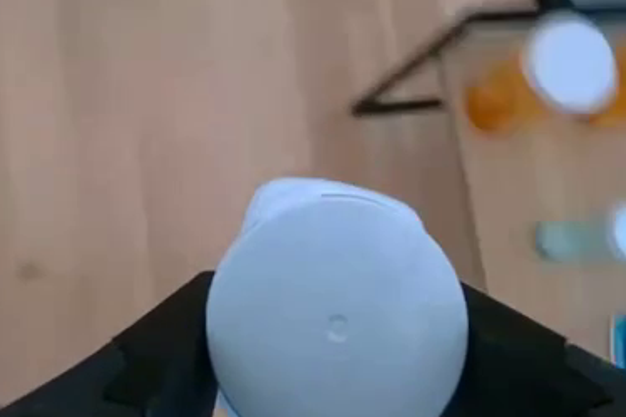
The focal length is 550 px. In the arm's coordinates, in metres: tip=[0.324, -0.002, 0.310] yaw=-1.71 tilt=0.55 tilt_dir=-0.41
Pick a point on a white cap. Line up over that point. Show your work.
White cap: pixel (337, 317)
Where the gripper would land: (320, 293)
Gap right in the image: about -0.005 m, after correcting for the viewing angle (in raw pixels, the point is right of the landing spot)
Gap up in the image: about -0.004 m
Image right, in the arm's axes = (cos(yaw), sin(yaw)) = (cos(-1.71), sin(-1.71)) = (-0.139, -0.990)
Image up, in the arm's axes = (-sin(yaw), cos(yaw)) = (0.990, -0.139)
Move = gap right * image right + gap up * image up = -0.005 * (-0.139, -0.990) + (-0.004) * (0.990, -0.139) = (-0.003, 0.006) m
New position = tip + move = (0.324, -0.002) + (-0.003, 0.006) = (0.321, 0.004) m
Distance to move = sqrt((-0.003)^2 + 0.006^2) = 0.007 m
Lined up already (within 0.02 m)? 0.007 < 0.02, so yes
